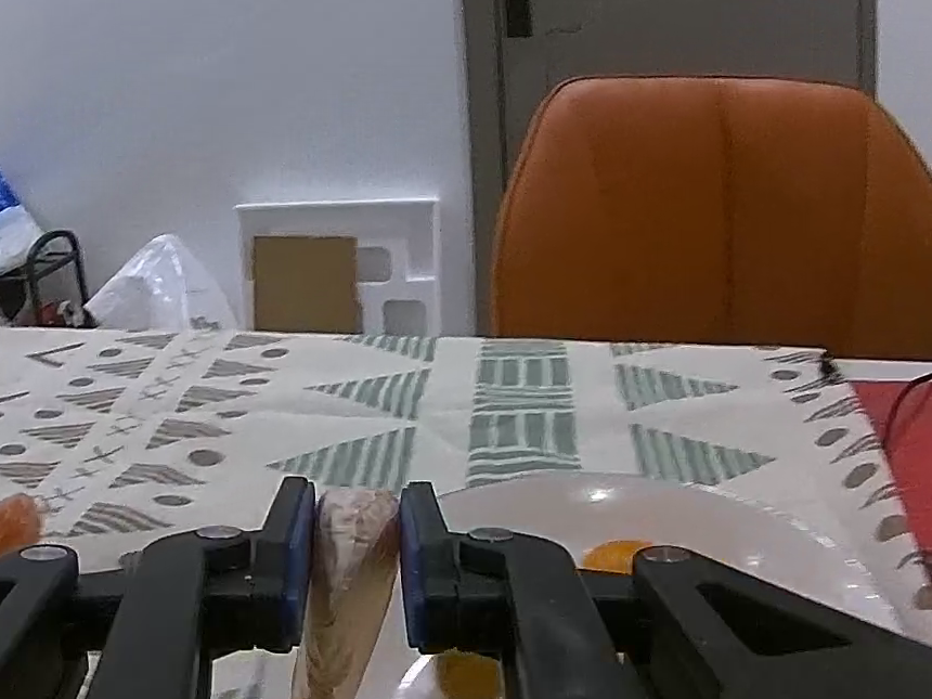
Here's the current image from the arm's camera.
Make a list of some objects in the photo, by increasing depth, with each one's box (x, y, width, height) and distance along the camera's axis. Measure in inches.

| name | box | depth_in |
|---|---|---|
| orange fruit | [582, 539, 70, 35] | 10.5 |
| white plastic bag | [87, 234, 151, 98] | 67.5 |
| white foam frame | [235, 198, 206, 137] | 69.3 |
| brown cardboard piece | [251, 236, 110, 98] | 71.7 |

